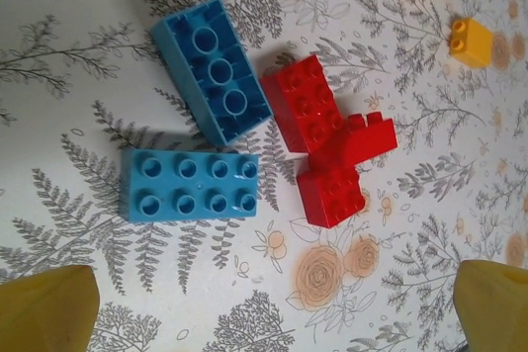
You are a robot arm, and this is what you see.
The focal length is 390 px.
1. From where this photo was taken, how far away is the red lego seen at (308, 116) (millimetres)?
212 mm
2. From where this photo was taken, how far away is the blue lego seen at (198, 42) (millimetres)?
185 mm
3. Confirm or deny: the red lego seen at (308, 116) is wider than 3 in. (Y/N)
N
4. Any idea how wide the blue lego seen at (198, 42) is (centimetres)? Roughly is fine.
4 cm
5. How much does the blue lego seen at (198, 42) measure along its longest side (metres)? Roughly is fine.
0.06 m
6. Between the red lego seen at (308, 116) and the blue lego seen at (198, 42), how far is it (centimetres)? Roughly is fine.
7 cm
